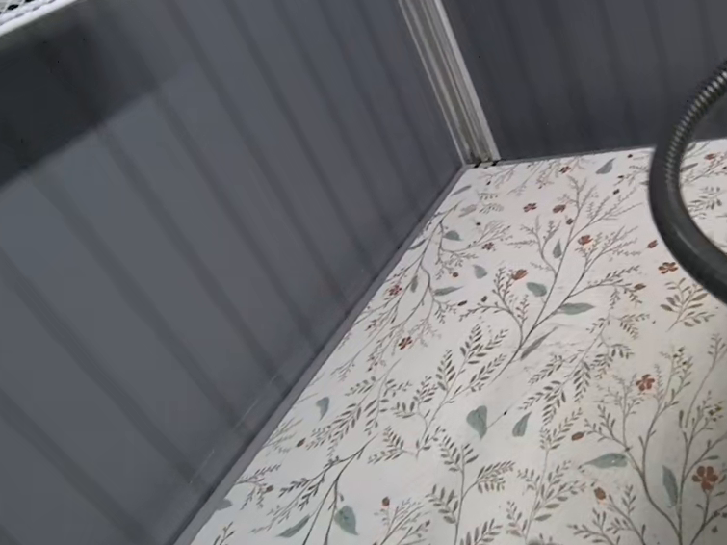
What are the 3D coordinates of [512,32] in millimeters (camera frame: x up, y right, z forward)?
(284, 192, 797)

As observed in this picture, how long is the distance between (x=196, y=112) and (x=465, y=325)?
0.299m

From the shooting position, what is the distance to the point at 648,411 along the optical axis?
42.9 cm

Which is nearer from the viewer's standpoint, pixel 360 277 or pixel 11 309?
pixel 11 309

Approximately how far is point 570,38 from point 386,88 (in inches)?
9.15

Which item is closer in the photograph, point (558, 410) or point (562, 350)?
point (558, 410)

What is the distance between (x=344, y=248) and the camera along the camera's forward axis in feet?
2.497

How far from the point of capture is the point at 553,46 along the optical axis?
77.6cm

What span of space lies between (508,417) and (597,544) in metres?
0.131

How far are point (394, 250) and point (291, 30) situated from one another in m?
0.263

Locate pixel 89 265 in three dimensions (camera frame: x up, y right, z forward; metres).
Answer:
(0.005, -0.198, 0.566)

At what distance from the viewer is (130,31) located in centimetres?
58.9

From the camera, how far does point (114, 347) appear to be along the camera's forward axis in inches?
22.78

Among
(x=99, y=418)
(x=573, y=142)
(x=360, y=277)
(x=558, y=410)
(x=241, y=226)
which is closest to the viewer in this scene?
(x=558, y=410)

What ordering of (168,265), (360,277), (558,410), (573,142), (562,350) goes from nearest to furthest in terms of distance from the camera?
(558,410), (562,350), (168,265), (360,277), (573,142)

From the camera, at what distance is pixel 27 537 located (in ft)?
1.753

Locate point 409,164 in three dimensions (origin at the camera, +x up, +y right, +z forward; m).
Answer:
(0.130, 0.067, 0.842)

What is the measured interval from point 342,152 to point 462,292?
216mm

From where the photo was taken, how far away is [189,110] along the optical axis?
0.625m

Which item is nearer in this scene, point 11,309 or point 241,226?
point 11,309

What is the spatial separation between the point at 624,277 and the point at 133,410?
42.5cm

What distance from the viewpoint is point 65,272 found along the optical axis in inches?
21.85

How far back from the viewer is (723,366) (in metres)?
0.422
